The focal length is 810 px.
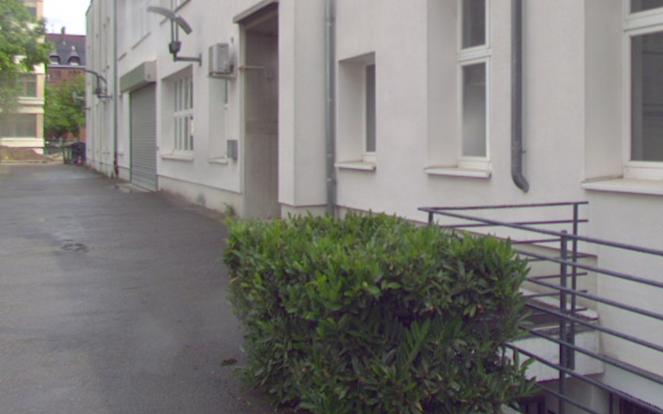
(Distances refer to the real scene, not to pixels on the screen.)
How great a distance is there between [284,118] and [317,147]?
0.71m

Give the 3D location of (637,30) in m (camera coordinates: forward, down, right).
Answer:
(6.35, -1.40, 2.50)

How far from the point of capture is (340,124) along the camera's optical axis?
11.5m

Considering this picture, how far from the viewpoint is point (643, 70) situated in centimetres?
648

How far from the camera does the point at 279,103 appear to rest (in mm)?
12152

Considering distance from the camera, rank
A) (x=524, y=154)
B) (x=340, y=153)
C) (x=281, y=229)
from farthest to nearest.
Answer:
(x=281, y=229) > (x=340, y=153) > (x=524, y=154)

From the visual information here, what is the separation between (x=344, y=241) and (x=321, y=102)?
1997mm

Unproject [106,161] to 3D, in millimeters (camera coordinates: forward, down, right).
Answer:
(36259, -1973, -9681)

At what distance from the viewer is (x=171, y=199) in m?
19.4

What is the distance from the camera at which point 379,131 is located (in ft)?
38.4

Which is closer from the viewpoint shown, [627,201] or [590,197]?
[627,201]

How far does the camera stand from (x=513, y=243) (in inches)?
294

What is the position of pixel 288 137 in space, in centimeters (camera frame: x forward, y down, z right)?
(1180, -99, -60)

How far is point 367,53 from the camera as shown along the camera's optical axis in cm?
1117

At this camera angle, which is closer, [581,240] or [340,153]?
[581,240]

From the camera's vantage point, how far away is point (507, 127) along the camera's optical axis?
733 cm

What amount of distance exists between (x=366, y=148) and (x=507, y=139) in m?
4.35

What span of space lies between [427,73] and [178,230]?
18.2 feet

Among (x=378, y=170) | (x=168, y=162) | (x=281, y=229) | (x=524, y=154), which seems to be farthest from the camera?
(x=168, y=162)

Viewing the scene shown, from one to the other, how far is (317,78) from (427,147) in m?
3.15

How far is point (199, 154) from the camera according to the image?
18.0 meters

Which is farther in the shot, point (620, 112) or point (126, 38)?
point (126, 38)

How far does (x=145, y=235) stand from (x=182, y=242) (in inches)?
47.6
